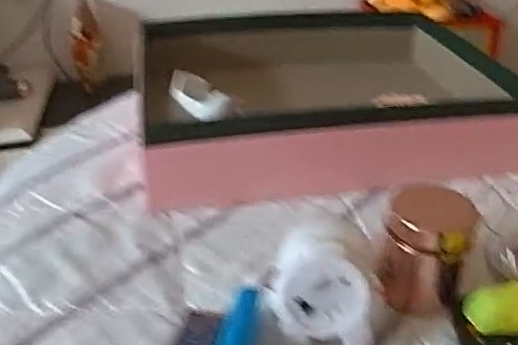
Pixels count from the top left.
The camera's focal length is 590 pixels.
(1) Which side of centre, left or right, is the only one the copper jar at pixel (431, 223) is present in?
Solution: right
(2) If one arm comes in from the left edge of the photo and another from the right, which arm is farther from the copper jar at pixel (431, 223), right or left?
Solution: left
